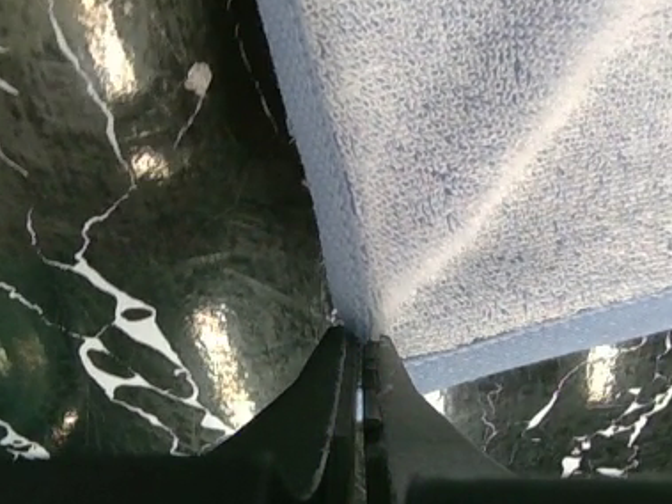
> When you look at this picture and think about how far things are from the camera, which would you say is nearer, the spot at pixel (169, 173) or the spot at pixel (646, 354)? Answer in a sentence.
From the camera's viewpoint, the closer of the spot at pixel (169, 173) and the spot at pixel (646, 354) is the spot at pixel (169, 173).
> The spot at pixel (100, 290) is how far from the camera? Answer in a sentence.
The z-distance from the camera to the spot at pixel (100, 290) is 17.0 centimeters.
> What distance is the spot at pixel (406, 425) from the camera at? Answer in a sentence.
The distance from the camera to the spot at pixel (406, 425) is 9.1 centimeters.
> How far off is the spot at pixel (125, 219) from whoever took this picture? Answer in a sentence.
The camera sees the spot at pixel (125, 219) at a depth of 15.9 centimeters.
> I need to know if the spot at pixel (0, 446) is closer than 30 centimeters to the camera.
yes
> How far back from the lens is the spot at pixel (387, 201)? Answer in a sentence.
Measured from the camera, the spot at pixel (387, 201) is 14.4 centimeters away.
